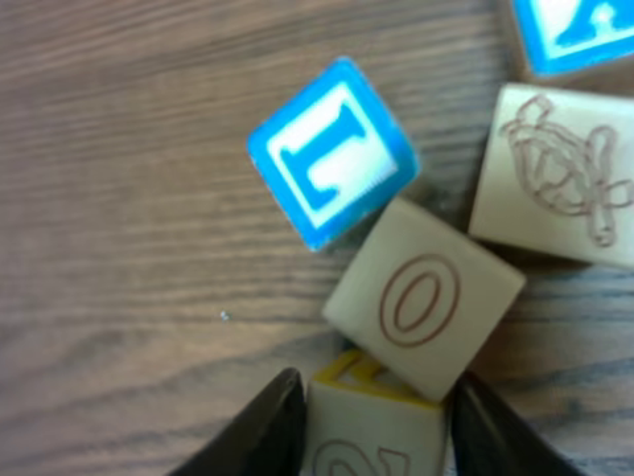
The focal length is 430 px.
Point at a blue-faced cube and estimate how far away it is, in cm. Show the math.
Location: (332, 152)
Endpoints: (272, 192), (389, 112)
Apparent size = √((389 − 272)² + (192 − 112)²) = 142 px
Real size ≈ 3.0 cm
Depth = focal length × real size / apparent size = 430 × 3.0 / 142 = 9.1 cm
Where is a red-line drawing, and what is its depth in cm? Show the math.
Location: (563, 160)
Endpoints: (511, 122), (632, 205)
Apparent size = √((632 − 511)² + (205 − 122)²) = 147 px
Real size ≈ 2.6 cm
Depth = focal length × real size / apparent size = 430 × 2.6 / 147 = 7.6 cm
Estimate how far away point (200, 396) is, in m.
0.134
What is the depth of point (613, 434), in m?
0.102
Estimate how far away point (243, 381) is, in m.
0.130
